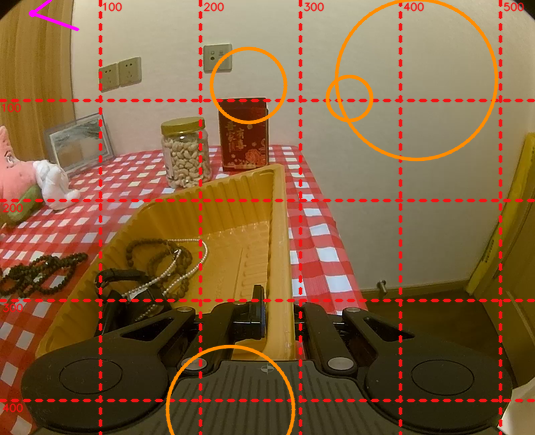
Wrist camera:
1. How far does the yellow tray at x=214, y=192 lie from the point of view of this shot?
30.4 centimeters
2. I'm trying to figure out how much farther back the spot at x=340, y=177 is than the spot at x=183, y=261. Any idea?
55.2 centimeters
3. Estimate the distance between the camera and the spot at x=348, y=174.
82.1 centimeters
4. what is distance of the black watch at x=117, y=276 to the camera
18.7 centimeters
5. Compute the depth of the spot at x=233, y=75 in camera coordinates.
63.4 centimeters
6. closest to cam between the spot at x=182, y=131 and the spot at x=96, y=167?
the spot at x=182, y=131
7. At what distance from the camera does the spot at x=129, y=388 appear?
4.2 centimeters
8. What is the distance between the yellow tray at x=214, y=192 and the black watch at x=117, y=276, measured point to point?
15.9 centimeters
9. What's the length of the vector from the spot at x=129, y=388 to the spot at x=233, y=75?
77.4 centimeters
